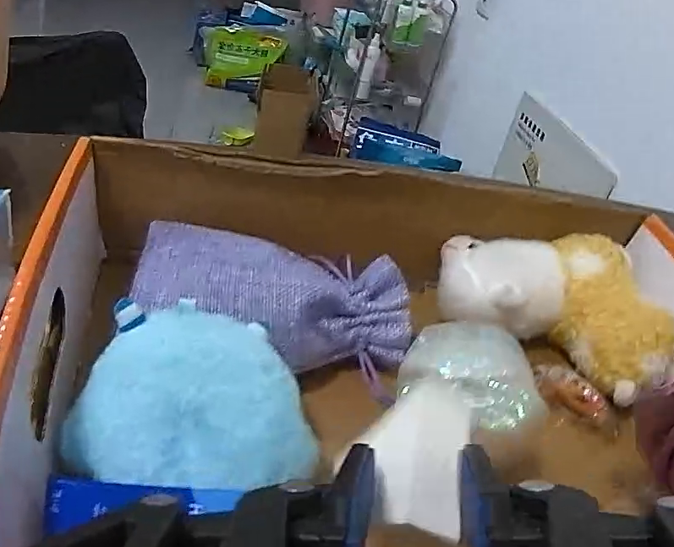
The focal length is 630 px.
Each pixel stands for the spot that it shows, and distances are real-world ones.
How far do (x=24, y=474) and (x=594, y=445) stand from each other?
24.5cm

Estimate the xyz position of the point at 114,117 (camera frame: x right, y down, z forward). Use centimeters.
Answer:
(-36.0, -24.9, 95.1)

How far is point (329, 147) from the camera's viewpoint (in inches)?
79.90

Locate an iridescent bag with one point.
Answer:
(473, 373)

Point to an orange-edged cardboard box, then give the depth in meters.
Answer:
(25, 281), 0.189 meters

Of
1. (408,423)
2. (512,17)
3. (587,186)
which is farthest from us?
(512,17)

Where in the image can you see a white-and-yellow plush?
(559, 290)

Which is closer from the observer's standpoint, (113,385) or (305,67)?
(113,385)

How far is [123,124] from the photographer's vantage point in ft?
3.132

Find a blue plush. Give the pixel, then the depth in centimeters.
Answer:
(185,407), 20.1 centimeters

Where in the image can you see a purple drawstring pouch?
(271,290)

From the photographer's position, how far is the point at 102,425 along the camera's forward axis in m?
0.198

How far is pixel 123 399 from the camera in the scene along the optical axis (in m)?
0.201

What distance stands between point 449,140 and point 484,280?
61.64 inches

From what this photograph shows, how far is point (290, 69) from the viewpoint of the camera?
212.5 cm

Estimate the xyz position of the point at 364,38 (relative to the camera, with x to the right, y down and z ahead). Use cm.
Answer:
(7.4, -74.6, 191.2)

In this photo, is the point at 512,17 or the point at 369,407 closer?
the point at 369,407

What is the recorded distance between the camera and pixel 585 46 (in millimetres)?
1202

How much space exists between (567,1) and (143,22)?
8.539ft

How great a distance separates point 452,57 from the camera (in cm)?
182.7

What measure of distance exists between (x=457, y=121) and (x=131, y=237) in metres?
1.573

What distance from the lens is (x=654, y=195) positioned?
0.987 meters
